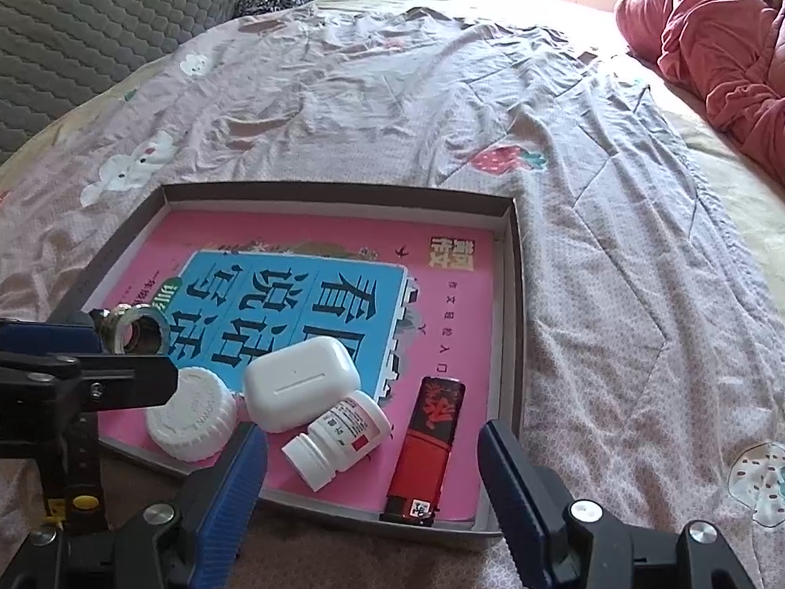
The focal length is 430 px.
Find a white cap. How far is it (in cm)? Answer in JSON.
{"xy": [193, 426], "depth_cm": 19.4}
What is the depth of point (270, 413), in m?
0.198
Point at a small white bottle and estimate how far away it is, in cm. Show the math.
Position in the image: (351, 429)
Edges: (298, 471), (379, 407)
Span in the image = sqrt((379 - 298)^2 + (471 - 407)^2) = 103 px
True span: about 4.6 cm
Depth = focal length * true span / span in the image = 430 * 4.6 / 103 = 19.2 cm
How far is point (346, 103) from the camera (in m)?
0.474
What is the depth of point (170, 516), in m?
0.071
